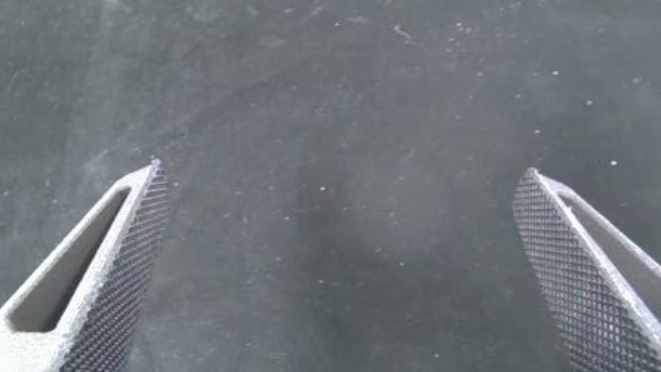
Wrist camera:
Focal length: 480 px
Input: Could you check if the spot at <602, 258> is closer to the camera than 20 centimeters?
(A) No
(B) Yes
Output: (B)
Input: Could you check if the spot at <67, 135> is closer to the camera than 10 centimeters?
(A) Yes
(B) No
Output: (B)
Input: Could you check if the spot at <144, 184> is closer to the camera than 5 centimeters?
(A) No
(B) Yes
Output: (A)
Input: Could you check if the spot at <409, 57> is closer to the camera than 10 centimeters?
(A) No
(B) Yes
Output: (A)
Input: Could you check if the spot at <599, 233> is closer to the camera than 7.1 centimeters?
(A) Yes
(B) No
Output: (B)
